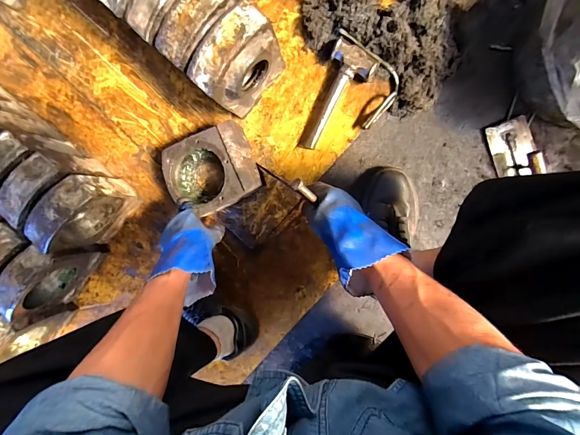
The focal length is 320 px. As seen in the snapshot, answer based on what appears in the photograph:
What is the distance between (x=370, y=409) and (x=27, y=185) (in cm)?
70.2

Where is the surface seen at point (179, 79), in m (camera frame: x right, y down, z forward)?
(-0.259, -0.323, 0.738)

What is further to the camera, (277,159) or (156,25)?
(277,159)

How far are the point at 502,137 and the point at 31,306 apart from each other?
1075 mm

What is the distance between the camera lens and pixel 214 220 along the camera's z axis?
751 millimetres

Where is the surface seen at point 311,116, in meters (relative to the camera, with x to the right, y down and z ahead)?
(0.047, -0.224, 0.696)

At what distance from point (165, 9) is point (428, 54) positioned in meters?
0.490

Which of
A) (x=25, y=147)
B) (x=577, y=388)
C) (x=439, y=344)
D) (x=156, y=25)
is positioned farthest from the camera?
(x=25, y=147)

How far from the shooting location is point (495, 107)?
652 millimetres

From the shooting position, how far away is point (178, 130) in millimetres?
749

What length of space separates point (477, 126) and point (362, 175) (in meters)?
0.256

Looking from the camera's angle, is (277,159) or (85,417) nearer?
(85,417)

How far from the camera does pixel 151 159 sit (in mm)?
770

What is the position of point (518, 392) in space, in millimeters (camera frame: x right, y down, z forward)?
(175, 134, 242)

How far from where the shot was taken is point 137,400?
0.298 meters

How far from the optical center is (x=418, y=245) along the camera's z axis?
692 mm

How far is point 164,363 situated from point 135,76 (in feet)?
2.194

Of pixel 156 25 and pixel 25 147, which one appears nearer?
pixel 156 25

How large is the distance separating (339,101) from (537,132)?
0.411m

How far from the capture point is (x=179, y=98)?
0.742 metres

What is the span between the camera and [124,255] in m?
0.803

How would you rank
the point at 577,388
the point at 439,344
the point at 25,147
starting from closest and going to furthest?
the point at 577,388 → the point at 439,344 → the point at 25,147

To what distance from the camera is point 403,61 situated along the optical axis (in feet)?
2.106
